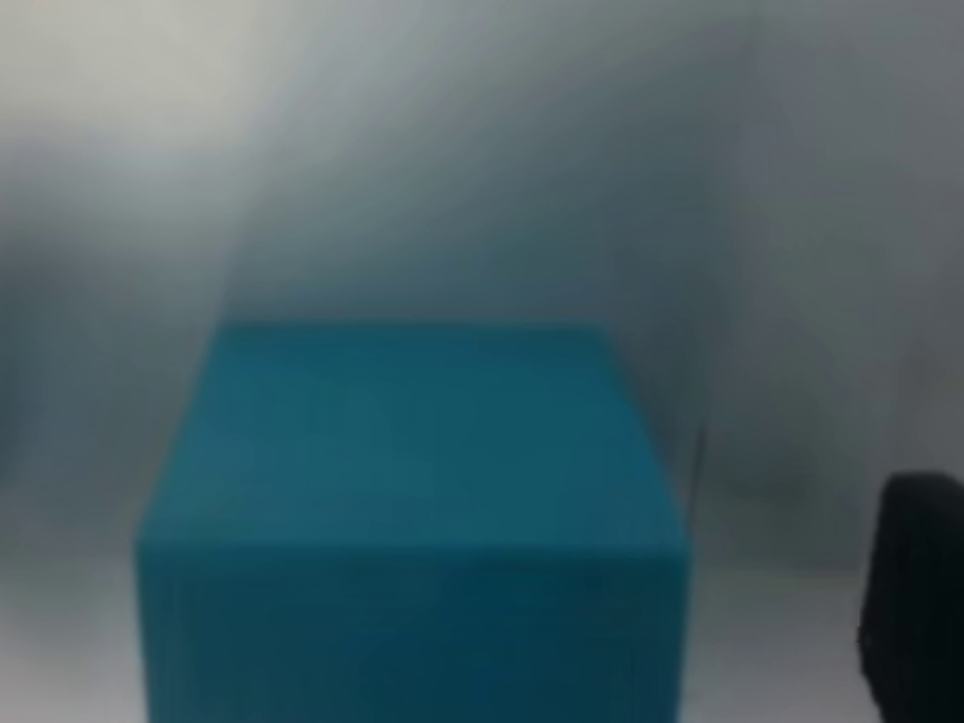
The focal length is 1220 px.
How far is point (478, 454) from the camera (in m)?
0.101
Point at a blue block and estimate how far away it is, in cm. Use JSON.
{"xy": [414, 523], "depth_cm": 9.2}
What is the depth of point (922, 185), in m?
0.118
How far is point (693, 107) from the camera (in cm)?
11.7
